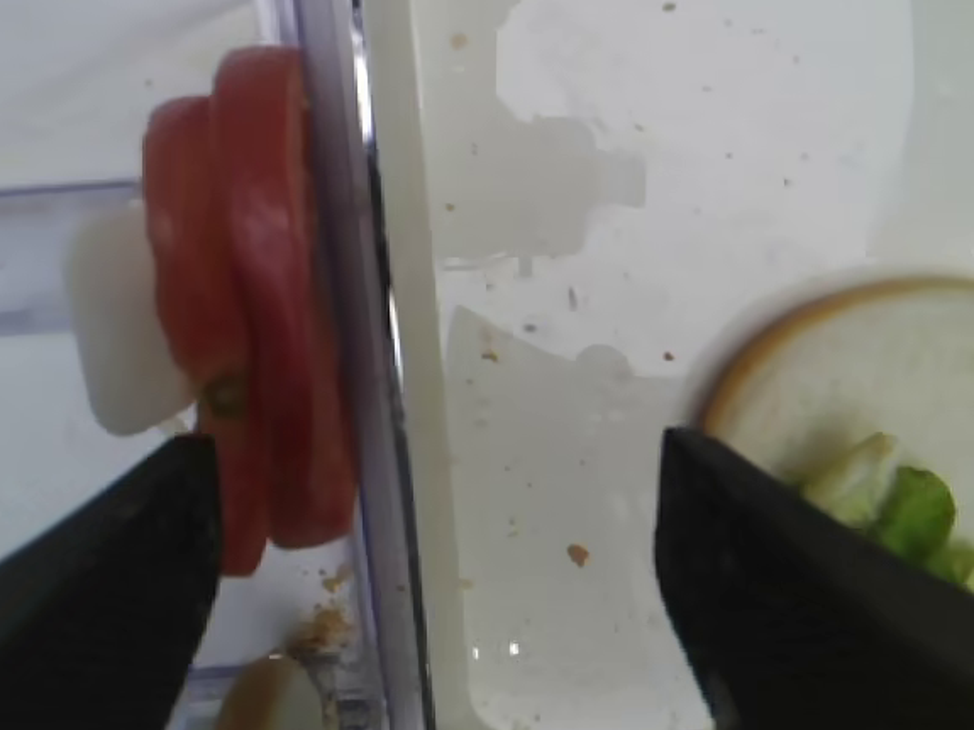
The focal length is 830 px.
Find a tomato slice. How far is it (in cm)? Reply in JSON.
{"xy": [200, 300], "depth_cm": 13.5}
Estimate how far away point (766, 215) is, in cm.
18.9
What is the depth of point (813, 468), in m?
0.190
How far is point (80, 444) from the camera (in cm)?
21.0
